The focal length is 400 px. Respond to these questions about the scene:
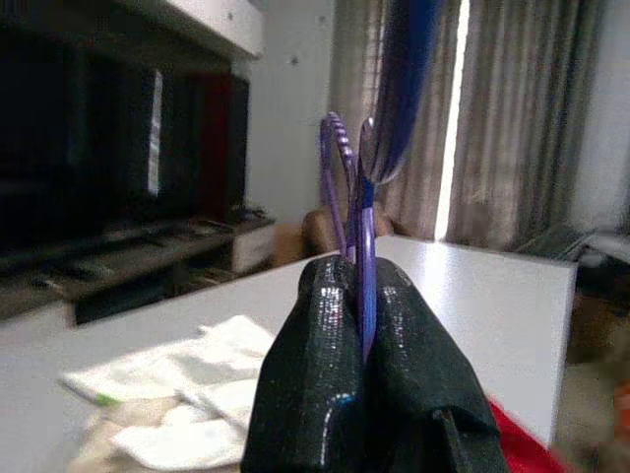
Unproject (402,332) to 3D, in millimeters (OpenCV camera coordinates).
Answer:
(13, 15, 64)

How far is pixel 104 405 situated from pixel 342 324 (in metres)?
0.47

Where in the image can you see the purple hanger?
(346, 187)

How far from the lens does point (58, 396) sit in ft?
1.49

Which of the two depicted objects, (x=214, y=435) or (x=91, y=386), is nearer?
(x=214, y=435)

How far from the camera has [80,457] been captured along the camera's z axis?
0.980 feet

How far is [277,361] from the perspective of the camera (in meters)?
0.06

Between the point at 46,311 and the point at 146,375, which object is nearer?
the point at 146,375

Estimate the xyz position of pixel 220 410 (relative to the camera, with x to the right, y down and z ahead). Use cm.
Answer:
(-8.0, 14.4, 32.9)

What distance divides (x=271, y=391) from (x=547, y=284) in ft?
3.12

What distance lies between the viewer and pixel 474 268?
933 millimetres

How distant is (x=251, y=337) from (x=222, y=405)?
0.791ft

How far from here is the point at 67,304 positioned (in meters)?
1.04

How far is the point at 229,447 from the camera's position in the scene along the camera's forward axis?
0.951 ft

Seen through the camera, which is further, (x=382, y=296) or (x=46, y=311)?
(x=46, y=311)

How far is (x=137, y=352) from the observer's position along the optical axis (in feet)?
1.79

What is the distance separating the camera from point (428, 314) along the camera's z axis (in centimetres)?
6.9

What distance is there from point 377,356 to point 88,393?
1.662 ft
